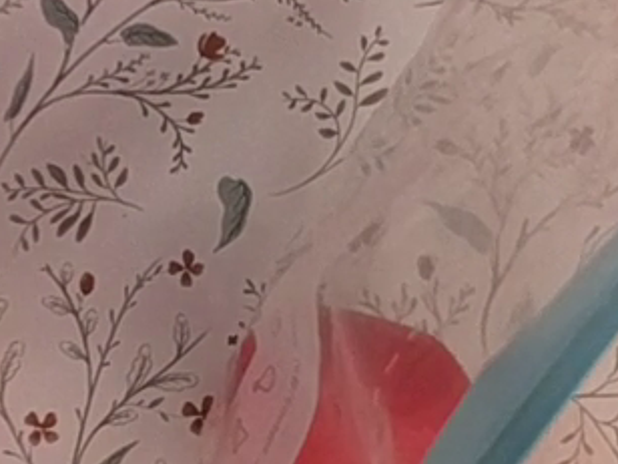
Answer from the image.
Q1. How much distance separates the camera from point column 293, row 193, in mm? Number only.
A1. 261

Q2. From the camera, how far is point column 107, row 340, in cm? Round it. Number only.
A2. 25

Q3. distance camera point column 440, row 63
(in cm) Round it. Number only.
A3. 27

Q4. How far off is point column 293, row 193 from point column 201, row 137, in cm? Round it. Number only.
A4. 4

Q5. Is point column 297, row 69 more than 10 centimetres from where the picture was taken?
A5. Yes.

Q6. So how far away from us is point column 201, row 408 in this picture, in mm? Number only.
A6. 247

